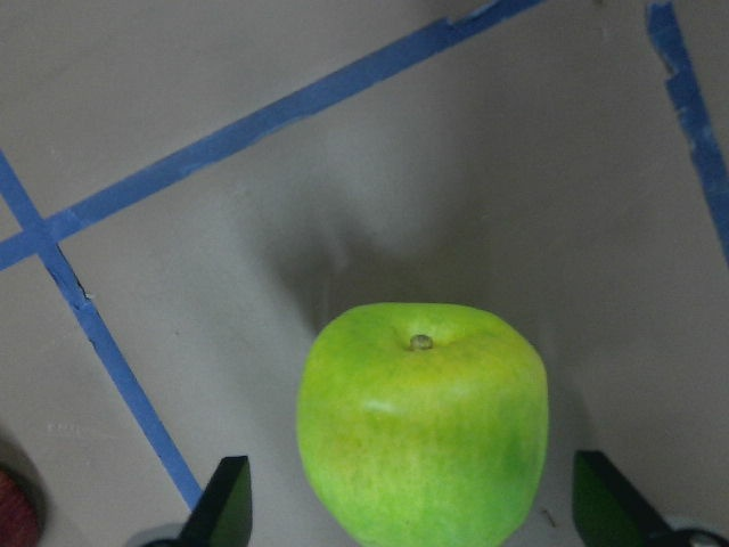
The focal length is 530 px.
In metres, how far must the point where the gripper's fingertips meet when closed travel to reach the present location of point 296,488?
0.086

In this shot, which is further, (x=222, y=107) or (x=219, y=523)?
(x=222, y=107)

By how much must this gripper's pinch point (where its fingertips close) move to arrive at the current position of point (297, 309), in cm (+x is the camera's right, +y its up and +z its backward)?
(-4.0, 4.4, -4.7)

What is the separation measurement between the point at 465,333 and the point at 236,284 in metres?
0.093

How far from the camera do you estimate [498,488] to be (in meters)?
0.142

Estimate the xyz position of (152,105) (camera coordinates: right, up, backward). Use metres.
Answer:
(-0.078, 0.062, -0.192)

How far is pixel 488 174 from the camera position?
0.190m

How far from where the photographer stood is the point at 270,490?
0.748 feet

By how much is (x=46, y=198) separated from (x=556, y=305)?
199mm

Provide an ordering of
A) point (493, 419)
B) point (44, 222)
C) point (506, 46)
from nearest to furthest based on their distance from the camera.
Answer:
point (493, 419) → point (506, 46) → point (44, 222)

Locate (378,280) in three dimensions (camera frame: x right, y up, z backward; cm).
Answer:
(0.4, -0.2, -20.2)

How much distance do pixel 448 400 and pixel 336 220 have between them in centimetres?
8.4

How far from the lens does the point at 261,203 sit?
19.8 cm

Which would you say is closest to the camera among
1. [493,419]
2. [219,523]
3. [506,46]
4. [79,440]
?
[219,523]

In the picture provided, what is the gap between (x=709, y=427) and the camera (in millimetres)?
208

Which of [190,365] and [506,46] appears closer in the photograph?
[506,46]

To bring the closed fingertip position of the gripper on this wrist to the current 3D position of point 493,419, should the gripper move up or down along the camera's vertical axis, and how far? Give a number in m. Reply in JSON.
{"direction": "up", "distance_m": 0.019}

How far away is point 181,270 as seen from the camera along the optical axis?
206mm

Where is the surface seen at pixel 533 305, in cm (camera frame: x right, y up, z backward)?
(6.3, -1.1, -20.1)

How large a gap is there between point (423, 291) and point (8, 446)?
19.5 centimetres

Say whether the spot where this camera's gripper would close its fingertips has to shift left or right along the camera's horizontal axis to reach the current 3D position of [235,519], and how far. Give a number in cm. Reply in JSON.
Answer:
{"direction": "left", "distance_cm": 4.5}

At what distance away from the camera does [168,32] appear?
18.6 centimetres

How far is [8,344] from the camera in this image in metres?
0.219

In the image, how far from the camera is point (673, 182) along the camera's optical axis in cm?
18.7

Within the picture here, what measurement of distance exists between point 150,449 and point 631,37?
0.801 ft

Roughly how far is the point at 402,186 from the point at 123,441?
0.161m
